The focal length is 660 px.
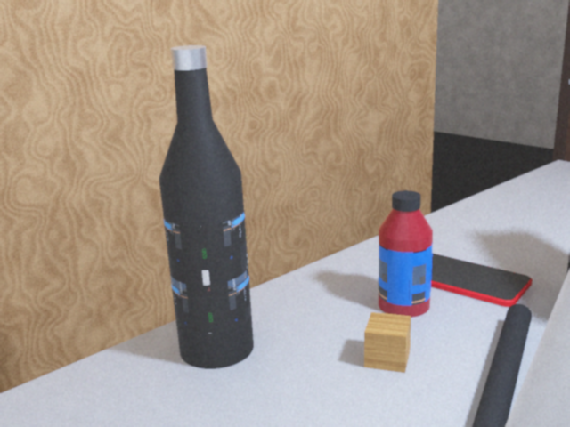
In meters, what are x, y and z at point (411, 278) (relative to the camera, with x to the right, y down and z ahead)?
(0.133, 0.069, 0.694)

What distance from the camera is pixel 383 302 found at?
72.1 centimetres

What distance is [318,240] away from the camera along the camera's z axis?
4.242 feet

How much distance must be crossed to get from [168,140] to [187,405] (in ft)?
1.72

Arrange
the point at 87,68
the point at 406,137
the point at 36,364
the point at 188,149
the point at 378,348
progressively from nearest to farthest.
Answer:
1. the point at 188,149
2. the point at 378,348
3. the point at 87,68
4. the point at 36,364
5. the point at 406,137

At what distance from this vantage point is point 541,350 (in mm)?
266

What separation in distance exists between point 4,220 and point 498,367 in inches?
25.74

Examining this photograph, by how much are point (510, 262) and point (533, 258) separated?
0.03m

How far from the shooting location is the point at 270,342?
26.69 inches

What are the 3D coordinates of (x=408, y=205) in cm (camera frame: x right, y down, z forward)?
(12.8, -0.9, 67.9)

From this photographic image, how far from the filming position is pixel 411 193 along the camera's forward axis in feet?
2.28

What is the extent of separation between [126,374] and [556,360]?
1.546 feet

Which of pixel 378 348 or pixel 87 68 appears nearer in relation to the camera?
pixel 378 348

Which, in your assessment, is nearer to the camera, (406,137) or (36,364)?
(36,364)

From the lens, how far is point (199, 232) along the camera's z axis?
0.59 metres

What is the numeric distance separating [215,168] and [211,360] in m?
0.19

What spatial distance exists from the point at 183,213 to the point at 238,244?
61 millimetres

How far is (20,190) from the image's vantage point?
88.5 cm

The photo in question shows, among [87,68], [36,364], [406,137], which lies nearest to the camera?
[87,68]

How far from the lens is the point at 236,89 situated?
1075 mm

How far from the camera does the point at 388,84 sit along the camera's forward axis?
131.4 centimetres

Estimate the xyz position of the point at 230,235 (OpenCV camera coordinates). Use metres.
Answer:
(-0.050, 0.020, 0.598)
